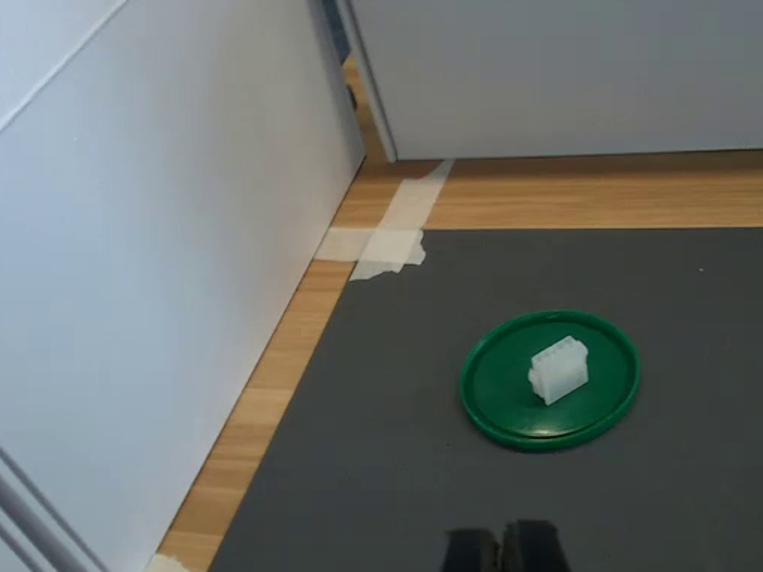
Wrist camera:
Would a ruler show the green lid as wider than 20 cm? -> Nope.
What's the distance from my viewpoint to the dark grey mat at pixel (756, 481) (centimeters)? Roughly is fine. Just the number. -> 38
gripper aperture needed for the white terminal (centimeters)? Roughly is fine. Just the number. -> 3
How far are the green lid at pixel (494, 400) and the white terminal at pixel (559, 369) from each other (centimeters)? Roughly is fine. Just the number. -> 4
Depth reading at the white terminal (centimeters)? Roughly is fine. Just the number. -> 42
